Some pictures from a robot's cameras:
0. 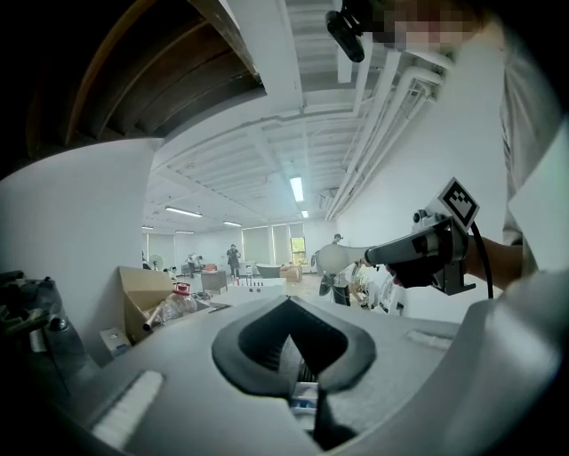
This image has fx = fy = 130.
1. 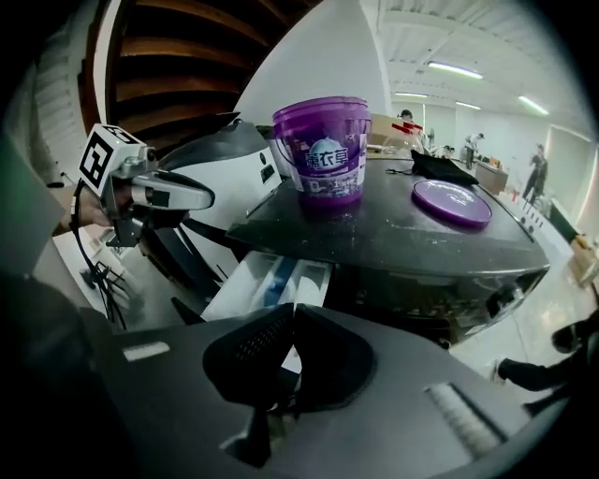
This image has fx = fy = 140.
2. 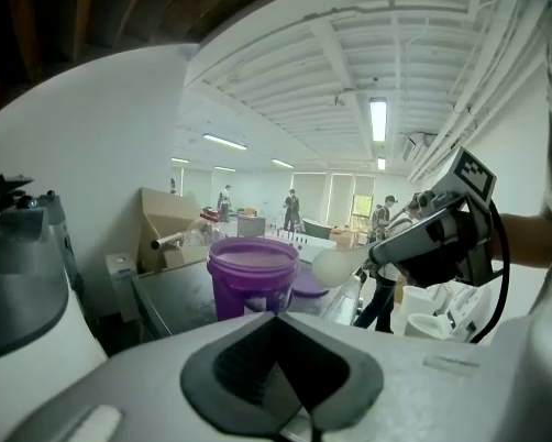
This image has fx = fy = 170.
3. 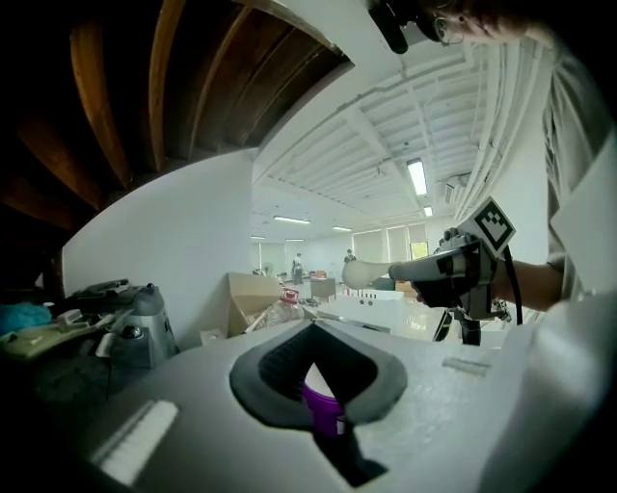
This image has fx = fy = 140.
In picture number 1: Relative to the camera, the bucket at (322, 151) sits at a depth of eighteen centimetres.
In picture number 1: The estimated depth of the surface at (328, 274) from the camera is nineteen centimetres.
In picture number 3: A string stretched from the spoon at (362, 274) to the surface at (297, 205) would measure three hundred forty-seven centimetres.
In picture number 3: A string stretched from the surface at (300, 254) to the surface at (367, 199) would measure three hundred fifteen centimetres.
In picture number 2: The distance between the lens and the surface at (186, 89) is one hundred fifty-nine centimetres.
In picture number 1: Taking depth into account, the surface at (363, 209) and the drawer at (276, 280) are eighteen centimetres apart.
